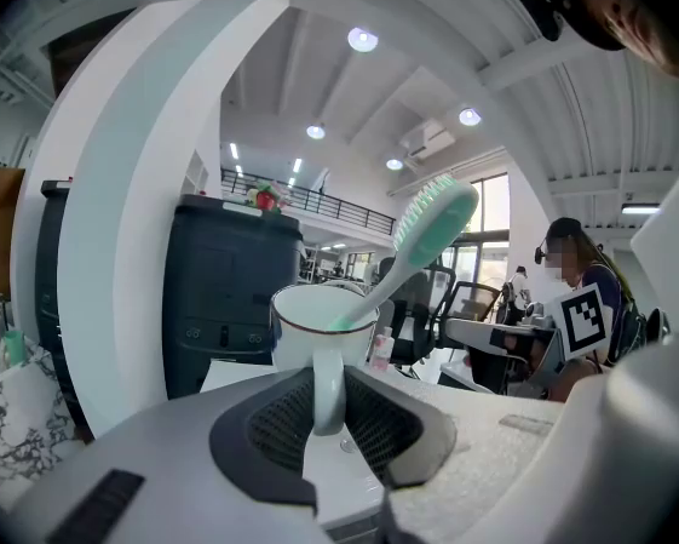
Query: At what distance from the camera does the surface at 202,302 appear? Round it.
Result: 54 cm.
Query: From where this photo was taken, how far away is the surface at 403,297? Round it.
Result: 124 cm.
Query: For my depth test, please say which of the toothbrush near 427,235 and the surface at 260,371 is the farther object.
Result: The surface at 260,371.
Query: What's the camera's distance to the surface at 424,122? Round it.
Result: 399 cm.
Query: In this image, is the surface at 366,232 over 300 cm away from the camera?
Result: Yes.
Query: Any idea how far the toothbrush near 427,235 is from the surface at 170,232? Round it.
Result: 68 cm.
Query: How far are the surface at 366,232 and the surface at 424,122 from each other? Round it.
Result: 403 cm.
